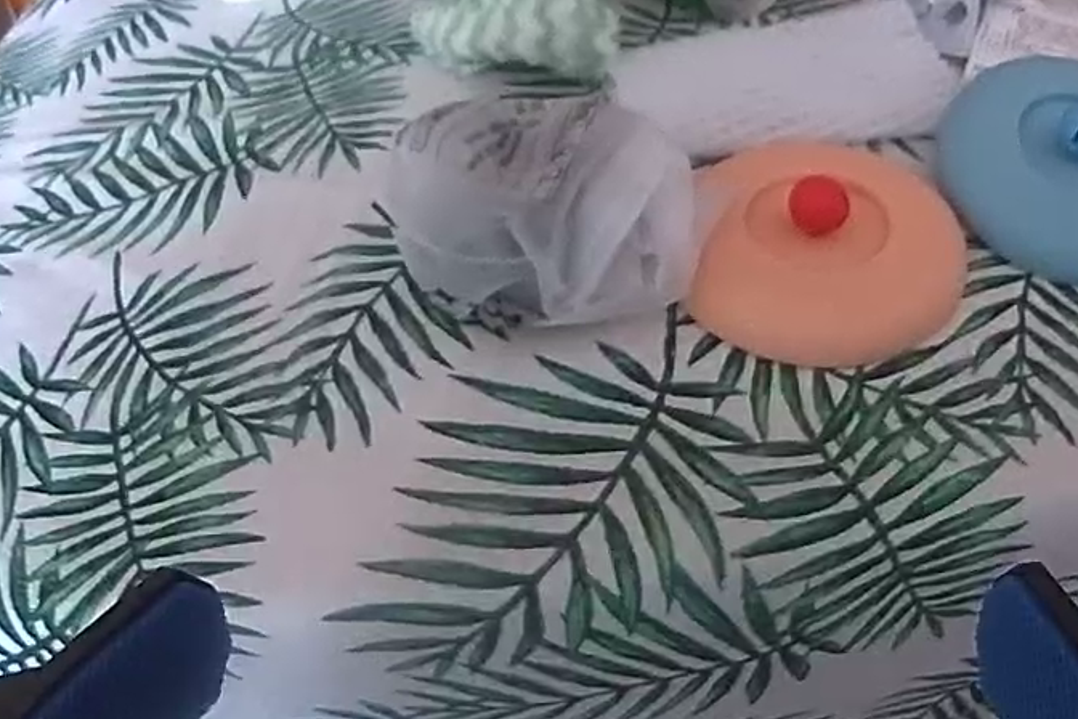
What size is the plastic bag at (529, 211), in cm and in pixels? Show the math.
Actual size: about 8.3 cm
Edge pixels: (392, 211), (693, 211)
Size in the image = 693 - 392 = 301 px
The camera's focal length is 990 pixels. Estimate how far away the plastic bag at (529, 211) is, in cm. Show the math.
Depth = focal length * actual size / size in the image = 990 * 8.3 / 301 = 27.3 cm
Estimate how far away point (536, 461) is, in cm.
26.0
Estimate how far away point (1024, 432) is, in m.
0.250
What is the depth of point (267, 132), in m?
0.389
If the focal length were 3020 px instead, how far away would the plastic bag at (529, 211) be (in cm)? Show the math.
Depth = focal length * actual size / size in the image = 3020 * 8.3 / 301 = 83.3 cm
